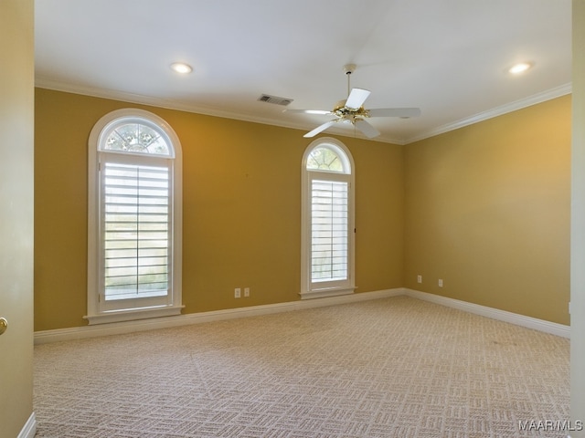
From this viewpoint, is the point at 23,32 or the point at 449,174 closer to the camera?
the point at 23,32

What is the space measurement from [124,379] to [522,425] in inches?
118

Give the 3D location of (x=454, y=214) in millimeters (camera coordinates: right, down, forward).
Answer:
(2554, -65, 4695)

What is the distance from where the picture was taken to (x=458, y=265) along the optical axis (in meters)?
4.63

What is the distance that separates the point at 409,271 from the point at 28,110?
5.50 m

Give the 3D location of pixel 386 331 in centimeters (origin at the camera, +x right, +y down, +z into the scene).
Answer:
(116, 140, 369)

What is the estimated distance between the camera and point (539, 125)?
367cm

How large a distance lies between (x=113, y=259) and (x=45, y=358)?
1.11 m

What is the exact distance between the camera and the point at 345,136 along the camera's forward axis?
5047mm

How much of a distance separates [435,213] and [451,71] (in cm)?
254

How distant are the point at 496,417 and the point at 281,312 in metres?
2.87

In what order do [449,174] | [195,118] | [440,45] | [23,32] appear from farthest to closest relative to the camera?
[449,174] > [195,118] > [440,45] > [23,32]

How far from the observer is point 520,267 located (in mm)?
3861

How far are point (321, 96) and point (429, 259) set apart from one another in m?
3.30

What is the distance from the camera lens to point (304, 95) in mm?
3650

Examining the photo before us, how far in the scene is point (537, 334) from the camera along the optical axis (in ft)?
11.6

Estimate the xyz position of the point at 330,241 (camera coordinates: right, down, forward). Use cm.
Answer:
(62, 37, 488)

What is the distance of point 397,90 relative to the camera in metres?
3.49

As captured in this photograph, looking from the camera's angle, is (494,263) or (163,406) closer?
(163,406)

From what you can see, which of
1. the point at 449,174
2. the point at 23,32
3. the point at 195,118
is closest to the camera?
the point at 23,32

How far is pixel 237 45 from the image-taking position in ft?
8.57

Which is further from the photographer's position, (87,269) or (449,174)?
(449,174)

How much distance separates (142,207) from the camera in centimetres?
365
